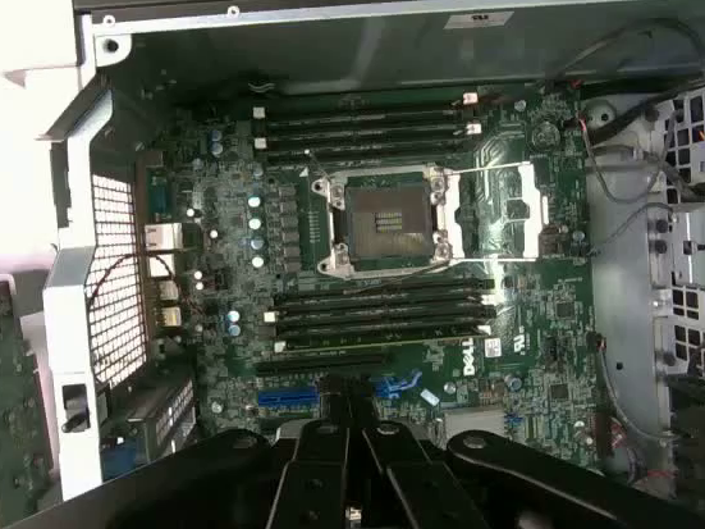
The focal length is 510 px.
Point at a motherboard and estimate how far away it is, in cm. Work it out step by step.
Position in the image: (392, 236)
Edge pixels: (147, 294), (591, 273)
Size in the image = sqrt((591 - 147)^2 + (294 - 273)^2) = 444 px
True size ≈ 30.8 cm
Distance = focal length * true size / size in the image = 510 * 30.8 / 444 = 35.4 cm
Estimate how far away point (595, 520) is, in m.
0.079
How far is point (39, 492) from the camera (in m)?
0.336
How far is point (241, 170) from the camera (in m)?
0.350
